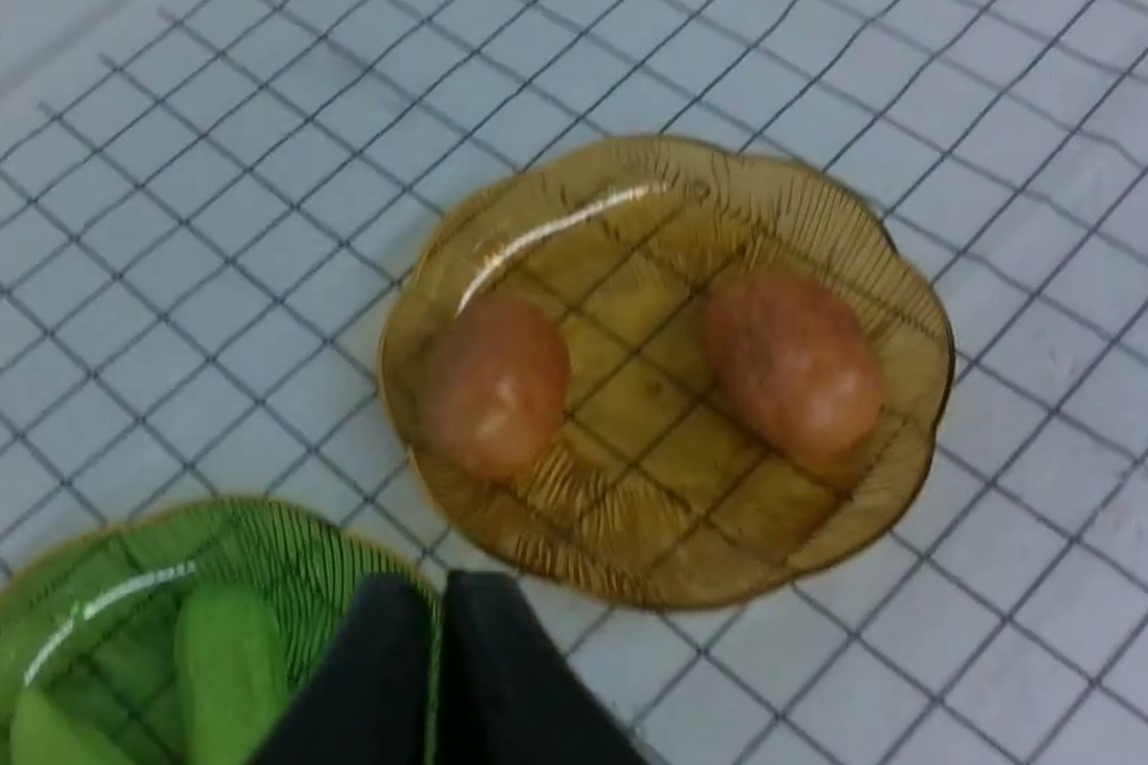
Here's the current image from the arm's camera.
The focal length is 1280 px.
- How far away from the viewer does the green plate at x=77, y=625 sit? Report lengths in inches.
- Approx. 22.1 in.
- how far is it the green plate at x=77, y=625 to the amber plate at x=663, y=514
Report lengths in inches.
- Approx. 10.4 in.
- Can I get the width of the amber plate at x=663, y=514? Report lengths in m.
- Approx. 0.248 m.
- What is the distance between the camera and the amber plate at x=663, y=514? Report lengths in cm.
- Approx. 57.7 cm.
